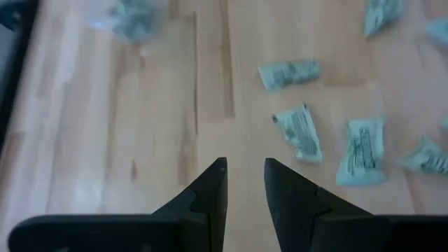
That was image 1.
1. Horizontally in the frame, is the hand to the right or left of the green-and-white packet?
left
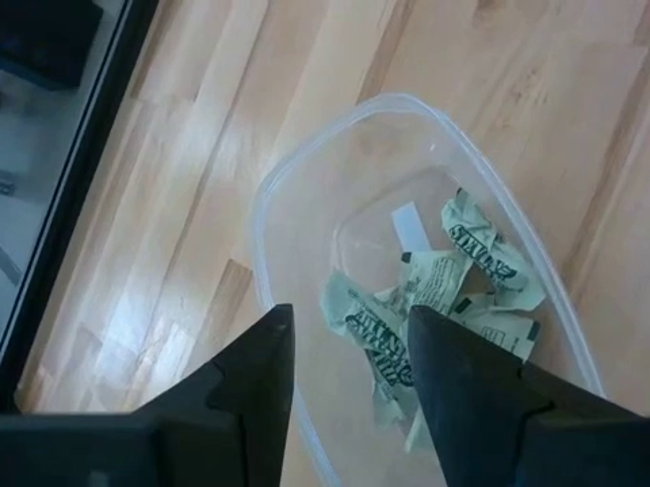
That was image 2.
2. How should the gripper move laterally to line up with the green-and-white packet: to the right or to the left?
right
